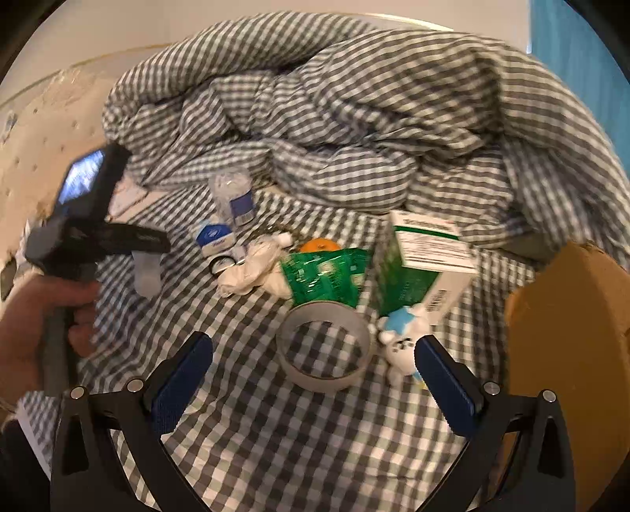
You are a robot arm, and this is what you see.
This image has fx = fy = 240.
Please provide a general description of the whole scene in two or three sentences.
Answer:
The photo shows an assortment of small items, including a shiny green packet, a roll of tape, a small plush toy and a green and white box, lying on black and white checked bedding. A hand holds a dark device with a lit screen on the left, and a brown cardboard object is on the right. Two dark gripper fingers with blue pads extend into the view from the bottom.
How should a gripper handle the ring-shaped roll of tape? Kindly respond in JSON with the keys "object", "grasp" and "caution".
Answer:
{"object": "roll of tape", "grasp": "Pinch the wall of the ring, with one finger inside the opening and one outside.", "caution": "Avoid catching the fabric beneath it and use moderate force so that the ring is not deformed."}
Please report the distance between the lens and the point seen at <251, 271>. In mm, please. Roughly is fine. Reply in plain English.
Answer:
Looking through the camera, the point seen at <251, 271> is about 235 mm away.
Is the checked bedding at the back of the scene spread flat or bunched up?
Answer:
The checked bedding at the back is bunched up.
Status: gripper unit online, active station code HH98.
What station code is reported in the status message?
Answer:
The reported station code is HH98.
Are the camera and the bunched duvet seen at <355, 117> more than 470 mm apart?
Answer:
No
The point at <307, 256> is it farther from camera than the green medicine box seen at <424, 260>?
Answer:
Yes
